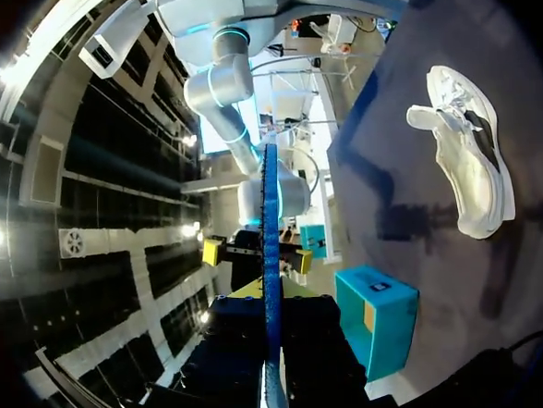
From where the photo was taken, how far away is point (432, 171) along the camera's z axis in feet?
1.025

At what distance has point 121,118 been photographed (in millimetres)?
3332

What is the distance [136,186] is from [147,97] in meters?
2.322

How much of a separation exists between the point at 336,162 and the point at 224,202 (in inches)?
241.33

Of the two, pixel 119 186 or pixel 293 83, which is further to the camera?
pixel 119 186

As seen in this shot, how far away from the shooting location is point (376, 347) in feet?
1.148

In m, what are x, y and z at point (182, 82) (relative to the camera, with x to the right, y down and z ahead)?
(-2.918, -3.902, 4.970)

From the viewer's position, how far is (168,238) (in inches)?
216.55

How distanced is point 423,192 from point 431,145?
0.113 m

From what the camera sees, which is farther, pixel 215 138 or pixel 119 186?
pixel 119 186

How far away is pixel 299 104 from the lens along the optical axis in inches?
140.33

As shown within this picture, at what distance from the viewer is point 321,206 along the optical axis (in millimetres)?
1605

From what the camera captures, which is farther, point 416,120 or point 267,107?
point 267,107

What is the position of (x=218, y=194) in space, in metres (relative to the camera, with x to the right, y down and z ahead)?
(-1.873, -0.322, 6.723)

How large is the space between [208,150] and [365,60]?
198.6 centimetres

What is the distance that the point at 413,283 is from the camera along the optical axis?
39.2 centimetres

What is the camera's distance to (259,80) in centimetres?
301.8

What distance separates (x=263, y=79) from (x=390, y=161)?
3.301 metres

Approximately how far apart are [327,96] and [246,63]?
2.812 metres

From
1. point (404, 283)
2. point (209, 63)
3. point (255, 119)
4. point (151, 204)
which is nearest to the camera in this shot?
point (404, 283)

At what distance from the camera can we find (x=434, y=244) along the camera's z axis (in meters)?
0.319

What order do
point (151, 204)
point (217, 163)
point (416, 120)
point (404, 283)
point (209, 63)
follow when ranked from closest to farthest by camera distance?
1. point (416, 120)
2. point (404, 283)
3. point (209, 63)
4. point (151, 204)
5. point (217, 163)

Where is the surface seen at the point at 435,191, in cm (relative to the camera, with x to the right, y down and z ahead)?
(35.2, -2.7, 31.1)
